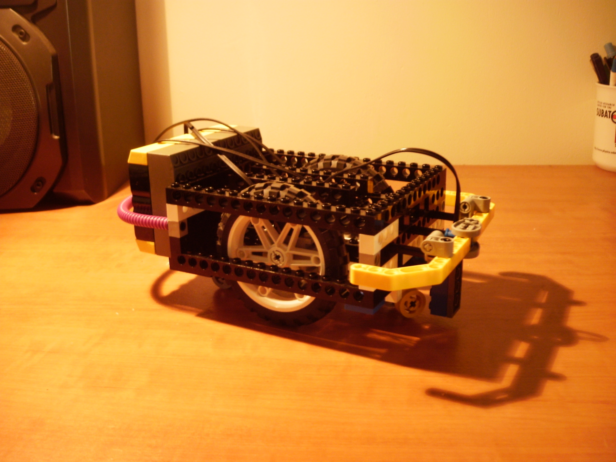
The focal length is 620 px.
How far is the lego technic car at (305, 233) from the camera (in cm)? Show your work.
Edge pixels: (119, 205), (477, 253)
Actual size ≈ 22.0 cm
Apparent size = √((477 − 119)² + (253 − 205)²) = 361 px
Depth = focal length × actual size ÷ apparent size = 620 × 22.0 ÷ 361 = 37.8 cm
